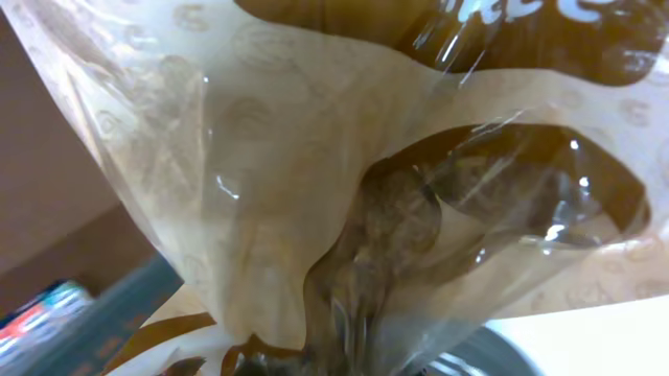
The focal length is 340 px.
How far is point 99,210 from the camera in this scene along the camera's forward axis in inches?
37.20

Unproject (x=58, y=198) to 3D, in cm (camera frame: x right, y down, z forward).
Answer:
(-69.2, 3.0, 85.0)

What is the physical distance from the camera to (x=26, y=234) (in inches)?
32.13

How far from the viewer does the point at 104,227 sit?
89.5 centimetres

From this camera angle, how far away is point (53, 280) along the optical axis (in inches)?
30.01

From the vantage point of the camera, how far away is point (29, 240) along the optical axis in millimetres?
824

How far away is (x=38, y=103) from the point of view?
76.2 centimetres

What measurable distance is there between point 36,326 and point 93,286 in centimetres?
12.9

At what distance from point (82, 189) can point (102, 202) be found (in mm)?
68

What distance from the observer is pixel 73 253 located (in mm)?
824

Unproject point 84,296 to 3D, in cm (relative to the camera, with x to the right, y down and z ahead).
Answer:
(-50.8, 22.4, 69.0)

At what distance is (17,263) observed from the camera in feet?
2.66

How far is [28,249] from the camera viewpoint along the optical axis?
32.62 inches

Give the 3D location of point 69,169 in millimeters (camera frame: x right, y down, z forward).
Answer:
(-666, -44, 854)

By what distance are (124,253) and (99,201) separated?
0.23 metres
